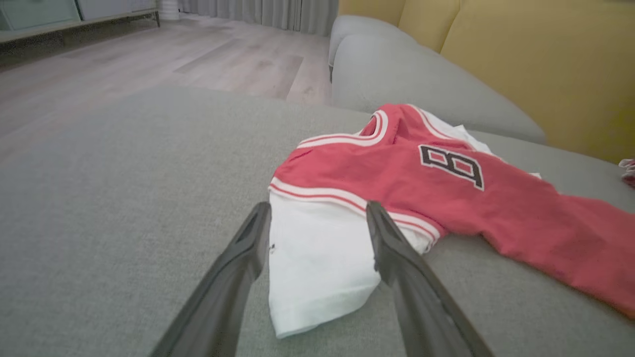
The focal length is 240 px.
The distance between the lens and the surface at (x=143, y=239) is 18.3 cm.
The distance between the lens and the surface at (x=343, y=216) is 21.3 cm.
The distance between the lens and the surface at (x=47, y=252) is 16.7 cm.
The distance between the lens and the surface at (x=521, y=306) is 18.4 cm.
